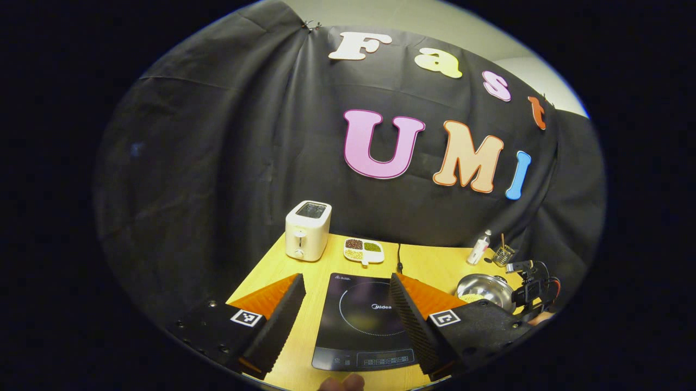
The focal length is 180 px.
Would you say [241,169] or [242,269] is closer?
[241,169]

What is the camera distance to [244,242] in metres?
0.668

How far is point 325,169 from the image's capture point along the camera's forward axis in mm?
667

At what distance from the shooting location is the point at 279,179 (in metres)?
0.676

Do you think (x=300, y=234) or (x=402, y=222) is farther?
(x=402, y=222)

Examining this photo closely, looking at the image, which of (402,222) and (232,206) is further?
(402,222)

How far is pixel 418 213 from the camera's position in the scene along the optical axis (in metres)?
0.680

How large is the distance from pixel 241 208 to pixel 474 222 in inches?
41.42

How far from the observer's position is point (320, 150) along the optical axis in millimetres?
644

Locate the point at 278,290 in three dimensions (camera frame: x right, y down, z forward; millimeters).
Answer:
(-51, 74, 100)

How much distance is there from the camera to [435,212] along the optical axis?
26.52 inches

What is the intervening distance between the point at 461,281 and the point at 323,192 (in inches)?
24.26

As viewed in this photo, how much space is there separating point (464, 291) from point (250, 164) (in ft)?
2.950

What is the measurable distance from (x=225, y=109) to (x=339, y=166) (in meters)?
0.490

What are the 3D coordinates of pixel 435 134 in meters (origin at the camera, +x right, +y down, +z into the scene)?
(0.331, -0.280, 0.570)

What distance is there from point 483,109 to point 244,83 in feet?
3.122

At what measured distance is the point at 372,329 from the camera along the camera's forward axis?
0.258 metres

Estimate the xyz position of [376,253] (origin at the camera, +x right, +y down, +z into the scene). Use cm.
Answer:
(9.8, 22.7, 60.4)

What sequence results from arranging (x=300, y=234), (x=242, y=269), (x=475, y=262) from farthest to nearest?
(x=242, y=269) → (x=475, y=262) → (x=300, y=234)

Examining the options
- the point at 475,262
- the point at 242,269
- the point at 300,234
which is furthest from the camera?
the point at 242,269

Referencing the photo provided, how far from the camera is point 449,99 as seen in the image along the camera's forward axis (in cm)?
50.9

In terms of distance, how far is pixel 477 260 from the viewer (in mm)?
543

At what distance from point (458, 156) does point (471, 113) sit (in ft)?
0.781
